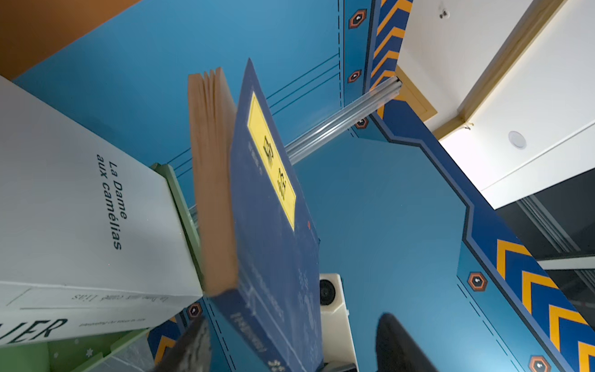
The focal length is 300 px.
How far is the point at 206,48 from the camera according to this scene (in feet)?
1.508

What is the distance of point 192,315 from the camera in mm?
862

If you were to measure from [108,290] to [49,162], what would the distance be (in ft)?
0.360

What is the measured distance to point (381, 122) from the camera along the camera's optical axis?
0.907 m

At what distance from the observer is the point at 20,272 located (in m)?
0.185

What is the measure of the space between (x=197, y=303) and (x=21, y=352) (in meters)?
0.498

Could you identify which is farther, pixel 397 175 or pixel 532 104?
pixel 532 104

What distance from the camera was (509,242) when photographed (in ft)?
2.562

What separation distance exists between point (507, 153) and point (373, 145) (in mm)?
1900

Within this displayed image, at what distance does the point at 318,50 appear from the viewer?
608 millimetres

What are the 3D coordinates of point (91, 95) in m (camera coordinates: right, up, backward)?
(-0.295, 0.123, -0.423)

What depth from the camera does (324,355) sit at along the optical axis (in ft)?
0.901

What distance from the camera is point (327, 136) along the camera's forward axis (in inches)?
35.52

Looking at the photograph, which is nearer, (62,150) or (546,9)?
(62,150)

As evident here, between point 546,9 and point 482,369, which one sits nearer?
point 482,369

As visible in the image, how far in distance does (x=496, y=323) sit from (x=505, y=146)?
1.896 m

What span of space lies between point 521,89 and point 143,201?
7.178ft

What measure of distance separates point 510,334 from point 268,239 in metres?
0.845

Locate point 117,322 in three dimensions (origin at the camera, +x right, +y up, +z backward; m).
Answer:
(-0.175, -0.122, -0.305)

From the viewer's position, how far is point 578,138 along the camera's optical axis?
167.8 centimetres

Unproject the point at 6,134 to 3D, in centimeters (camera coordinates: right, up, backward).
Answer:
(-21.5, 3.6, -22.0)

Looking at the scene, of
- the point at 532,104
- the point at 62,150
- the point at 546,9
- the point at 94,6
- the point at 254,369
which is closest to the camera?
the point at 62,150

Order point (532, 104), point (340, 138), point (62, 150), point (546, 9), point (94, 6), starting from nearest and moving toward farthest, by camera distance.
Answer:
point (62, 150), point (94, 6), point (340, 138), point (546, 9), point (532, 104)
